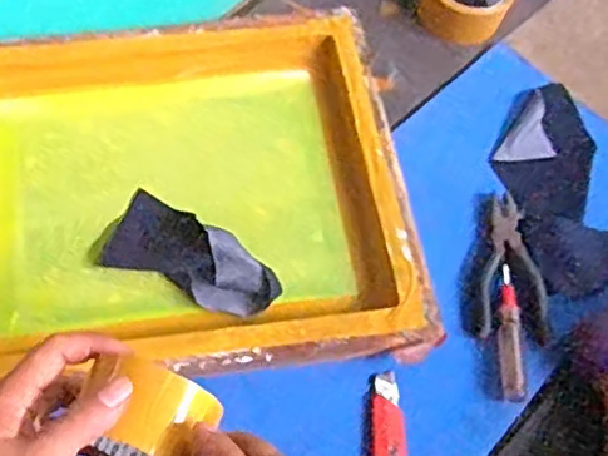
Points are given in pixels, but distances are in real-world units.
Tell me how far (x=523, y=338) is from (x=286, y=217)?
244 millimetres

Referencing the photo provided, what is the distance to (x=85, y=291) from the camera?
68.2 centimetres

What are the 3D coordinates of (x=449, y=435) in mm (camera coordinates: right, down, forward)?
(123, 183, 681)

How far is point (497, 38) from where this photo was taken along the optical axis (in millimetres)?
861

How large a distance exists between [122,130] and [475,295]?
0.378 meters

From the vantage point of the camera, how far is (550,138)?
80.6 centimetres

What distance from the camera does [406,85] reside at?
86.4cm

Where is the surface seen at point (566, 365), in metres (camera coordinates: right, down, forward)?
(0.227, 0.123, 0.706)

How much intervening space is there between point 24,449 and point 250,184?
425mm

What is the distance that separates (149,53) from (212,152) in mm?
122

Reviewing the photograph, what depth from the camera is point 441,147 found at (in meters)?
0.792

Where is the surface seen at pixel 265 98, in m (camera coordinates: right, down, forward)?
(-0.044, -0.132, 0.778)

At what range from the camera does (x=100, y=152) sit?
73.9 cm

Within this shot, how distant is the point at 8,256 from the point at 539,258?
0.501m

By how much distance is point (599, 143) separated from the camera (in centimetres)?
83.7

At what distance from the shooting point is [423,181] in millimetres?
777

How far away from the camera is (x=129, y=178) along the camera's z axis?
2.423ft
